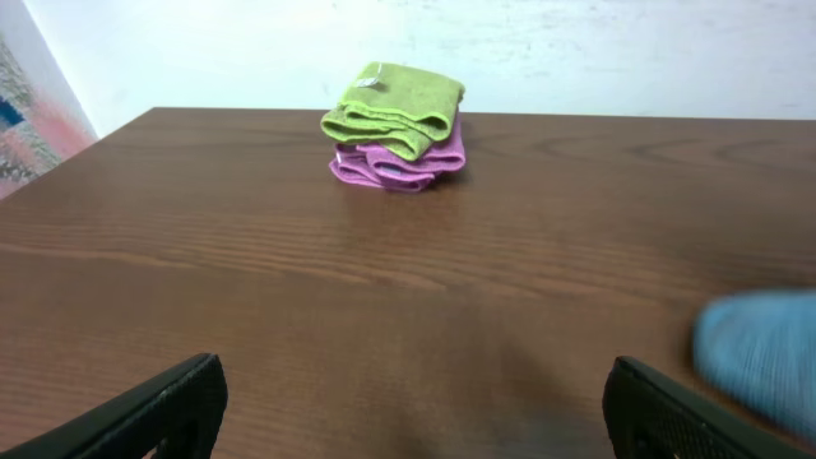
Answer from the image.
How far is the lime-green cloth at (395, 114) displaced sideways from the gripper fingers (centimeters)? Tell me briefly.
1.5 cm to the left.
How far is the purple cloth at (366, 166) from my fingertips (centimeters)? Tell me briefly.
Looks like 35.2 cm.
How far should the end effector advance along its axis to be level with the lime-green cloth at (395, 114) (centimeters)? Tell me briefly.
Looks like 32.8 cm.
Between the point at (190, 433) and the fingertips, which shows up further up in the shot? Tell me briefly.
In the shot, the fingertips appear further up.
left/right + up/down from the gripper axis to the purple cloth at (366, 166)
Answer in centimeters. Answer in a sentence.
You'd move 4.7 cm to the left and 5.7 cm down.
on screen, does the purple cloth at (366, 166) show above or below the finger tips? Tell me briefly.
In the picture, the purple cloth at (366, 166) is above the finger tips.
